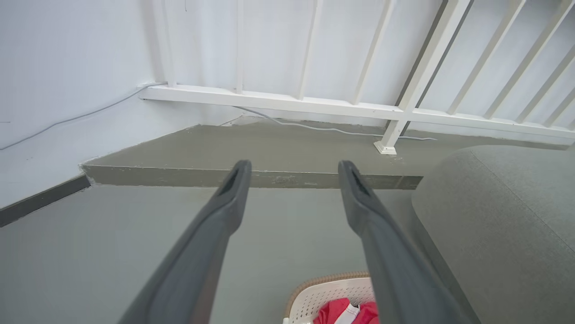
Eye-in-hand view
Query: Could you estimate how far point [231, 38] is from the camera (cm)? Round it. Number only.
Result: 76
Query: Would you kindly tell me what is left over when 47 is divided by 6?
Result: The remainder is 5, since 6 times 7 is 42.
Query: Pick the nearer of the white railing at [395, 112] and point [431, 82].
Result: white railing at [395, 112]
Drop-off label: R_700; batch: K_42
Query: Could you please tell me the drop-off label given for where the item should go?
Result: The drop-off label is R_700.
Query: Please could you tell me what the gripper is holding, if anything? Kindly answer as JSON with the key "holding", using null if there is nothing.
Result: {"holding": null}
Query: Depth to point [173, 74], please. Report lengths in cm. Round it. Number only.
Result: 61
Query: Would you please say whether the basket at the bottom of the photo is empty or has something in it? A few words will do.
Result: It has something in it.
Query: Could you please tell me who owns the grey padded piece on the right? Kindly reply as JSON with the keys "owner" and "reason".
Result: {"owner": null, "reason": "I'm afraid a photo can't show who owns it."}
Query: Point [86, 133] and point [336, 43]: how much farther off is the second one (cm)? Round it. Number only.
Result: 28
